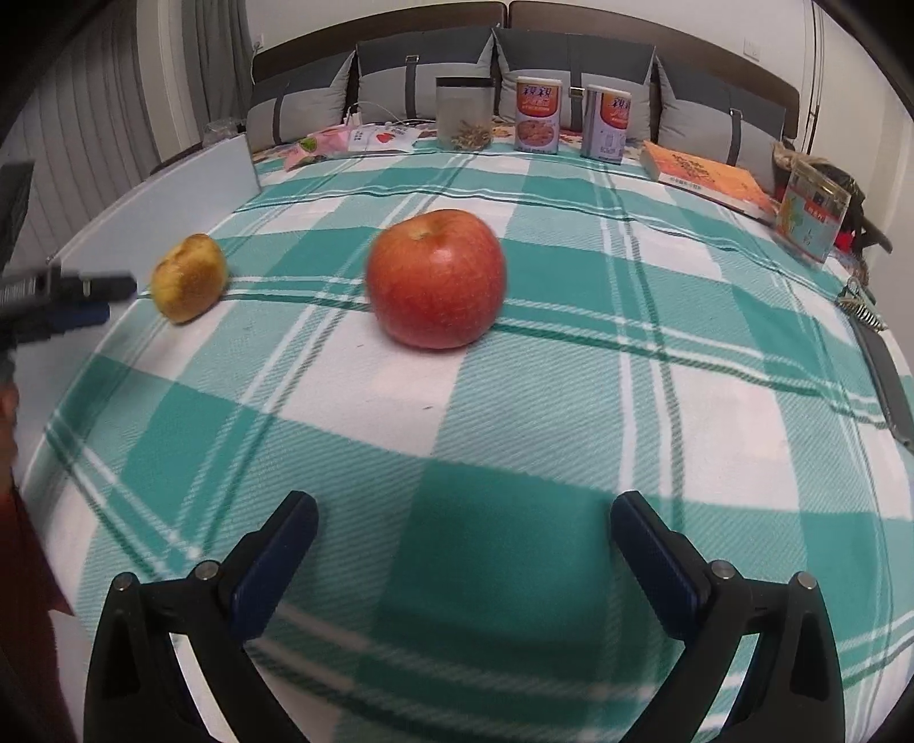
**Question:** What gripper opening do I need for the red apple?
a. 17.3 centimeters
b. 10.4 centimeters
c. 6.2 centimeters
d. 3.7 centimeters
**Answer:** c

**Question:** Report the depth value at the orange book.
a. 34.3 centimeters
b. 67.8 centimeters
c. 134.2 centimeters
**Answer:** a

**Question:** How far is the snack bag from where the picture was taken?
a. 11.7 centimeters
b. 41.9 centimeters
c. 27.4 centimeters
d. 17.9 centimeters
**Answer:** b

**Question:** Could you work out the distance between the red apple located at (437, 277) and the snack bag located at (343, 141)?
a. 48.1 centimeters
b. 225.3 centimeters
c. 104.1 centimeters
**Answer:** a

